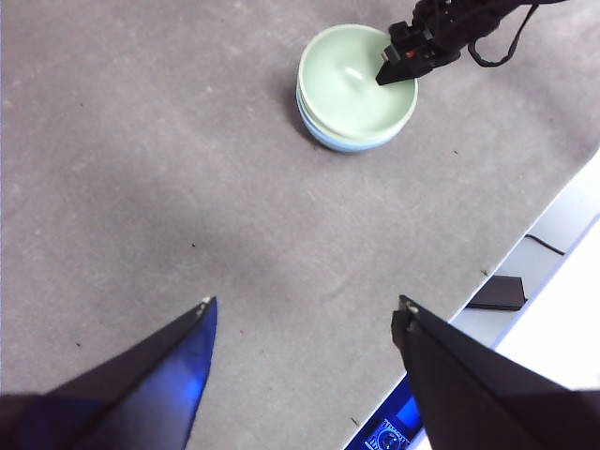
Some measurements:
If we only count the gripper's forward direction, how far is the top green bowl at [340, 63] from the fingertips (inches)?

17.4 in.

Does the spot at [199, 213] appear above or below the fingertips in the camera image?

Above.

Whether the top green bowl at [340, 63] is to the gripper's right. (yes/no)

Yes.

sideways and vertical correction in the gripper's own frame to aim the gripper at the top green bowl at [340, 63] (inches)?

1.6 in to the right / 3.0 in up.

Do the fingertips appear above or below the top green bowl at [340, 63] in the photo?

Below.

